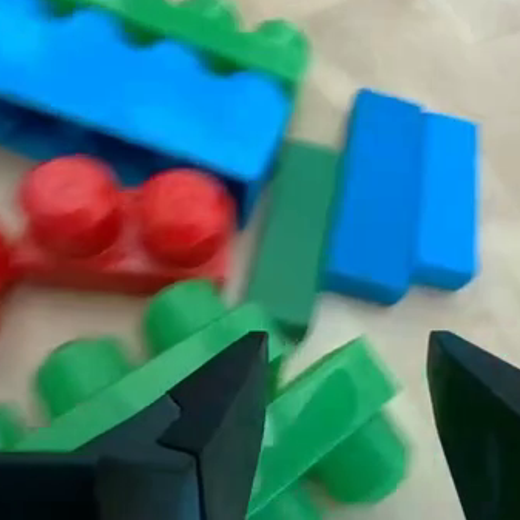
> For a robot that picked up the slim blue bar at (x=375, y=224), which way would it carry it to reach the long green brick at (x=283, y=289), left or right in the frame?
left
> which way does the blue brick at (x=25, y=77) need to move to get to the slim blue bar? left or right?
right
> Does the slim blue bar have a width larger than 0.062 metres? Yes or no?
no
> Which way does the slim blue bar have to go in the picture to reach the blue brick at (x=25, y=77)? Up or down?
up
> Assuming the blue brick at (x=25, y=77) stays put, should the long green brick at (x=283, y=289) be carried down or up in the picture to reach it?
up
